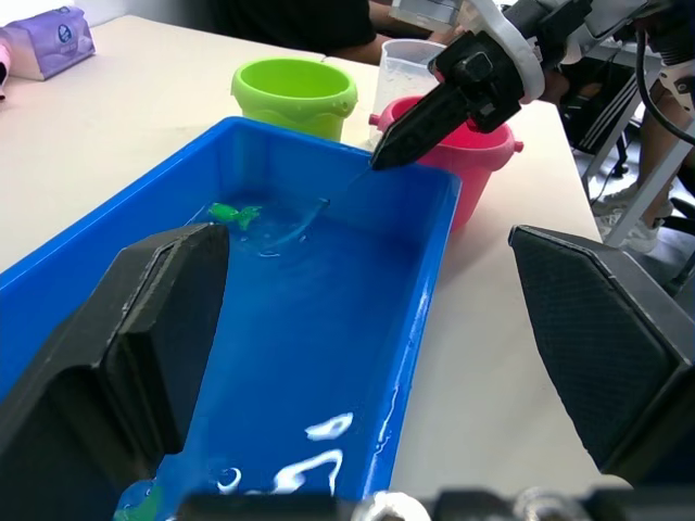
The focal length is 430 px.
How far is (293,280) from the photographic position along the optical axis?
11.58 inches

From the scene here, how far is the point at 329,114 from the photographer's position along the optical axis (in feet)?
1.133

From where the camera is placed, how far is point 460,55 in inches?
9.34

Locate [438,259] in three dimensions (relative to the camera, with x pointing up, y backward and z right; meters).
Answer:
(0.000, -0.224, 0.047)

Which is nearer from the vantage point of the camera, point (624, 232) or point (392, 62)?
point (392, 62)

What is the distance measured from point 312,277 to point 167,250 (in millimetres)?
228

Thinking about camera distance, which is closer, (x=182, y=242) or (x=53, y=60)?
(x=182, y=242)

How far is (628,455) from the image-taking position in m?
0.064

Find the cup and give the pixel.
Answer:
(409, 71)

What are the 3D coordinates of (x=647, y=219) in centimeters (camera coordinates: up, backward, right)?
(14.0, -150.3, 106.9)

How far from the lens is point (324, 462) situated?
7.87 inches

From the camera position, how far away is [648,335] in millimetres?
59

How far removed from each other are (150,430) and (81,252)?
0.190 metres

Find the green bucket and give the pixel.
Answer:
[293, 94]

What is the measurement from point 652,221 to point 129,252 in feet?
5.993

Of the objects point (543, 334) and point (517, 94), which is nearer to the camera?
point (543, 334)

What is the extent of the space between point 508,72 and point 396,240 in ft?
0.461

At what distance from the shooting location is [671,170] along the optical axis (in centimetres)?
118.7

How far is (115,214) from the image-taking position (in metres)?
0.233
